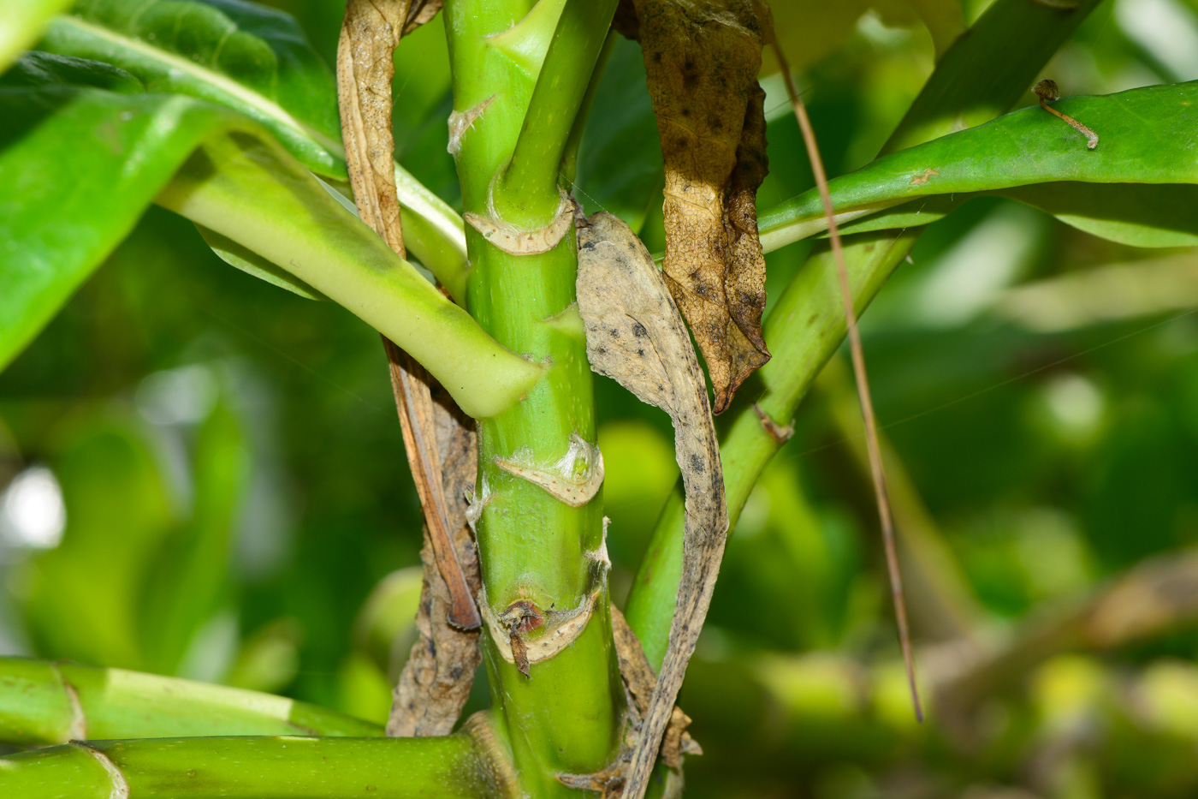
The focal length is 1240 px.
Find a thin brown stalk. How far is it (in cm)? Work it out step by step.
Location: (859, 386)
Edges: (778, 45), (922, 718)
Apparent size = √((922 - 778)² + (718 - 45)²) = 688 px
True size ≈ 6.2 cm
Depth = focal length · true size / apparent size = 1240 · 6.2 / 688 = 11.2 cm
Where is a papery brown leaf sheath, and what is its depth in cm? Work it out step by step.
Location: (437, 637)
Edges: (428, 733), (461, 414)
Apparent size = √((461 - 428)² + (733 - 414)²) = 321 px
True size ≈ 3.5 cm
Depth = focal length · true size / apparent size = 1240 · 3.5 / 321 = 13.5 cm
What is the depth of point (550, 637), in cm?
12.0
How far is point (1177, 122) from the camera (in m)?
0.115
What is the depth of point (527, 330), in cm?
11.6
